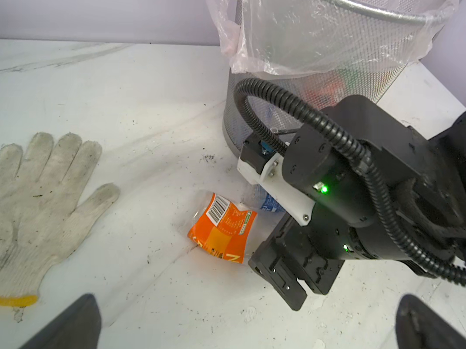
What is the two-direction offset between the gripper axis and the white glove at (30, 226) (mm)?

It's 253 millimeters left and 146 millimeters down.

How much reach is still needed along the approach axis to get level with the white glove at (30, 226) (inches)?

8.2 inches.

